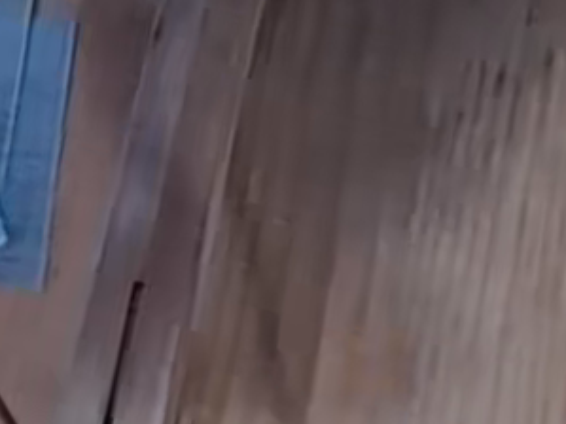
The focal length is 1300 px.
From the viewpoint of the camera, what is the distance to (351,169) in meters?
0.502

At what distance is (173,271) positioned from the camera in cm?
44.3

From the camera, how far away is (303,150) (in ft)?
1.653

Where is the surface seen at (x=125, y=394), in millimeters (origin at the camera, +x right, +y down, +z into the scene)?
(-52, 60, 429)

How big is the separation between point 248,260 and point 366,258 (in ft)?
0.140

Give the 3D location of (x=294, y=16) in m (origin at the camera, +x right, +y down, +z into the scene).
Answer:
(0.004, -0.078, 0.524)

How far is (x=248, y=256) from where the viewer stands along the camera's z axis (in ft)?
1.609

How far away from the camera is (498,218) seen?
498mm

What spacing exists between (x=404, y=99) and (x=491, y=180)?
0.045m

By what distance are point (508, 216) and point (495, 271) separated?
2.2cm

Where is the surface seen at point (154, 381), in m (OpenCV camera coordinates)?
(-0.043, 0.056, 0.432)

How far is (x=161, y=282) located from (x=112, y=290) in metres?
0.017

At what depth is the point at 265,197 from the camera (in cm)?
49.8

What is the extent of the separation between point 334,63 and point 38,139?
0.119 metres

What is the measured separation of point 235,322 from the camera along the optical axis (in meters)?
0.481

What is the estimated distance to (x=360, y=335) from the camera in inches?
18.89

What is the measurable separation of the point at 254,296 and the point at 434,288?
6.5 centimetres

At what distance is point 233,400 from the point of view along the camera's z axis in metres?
0.470
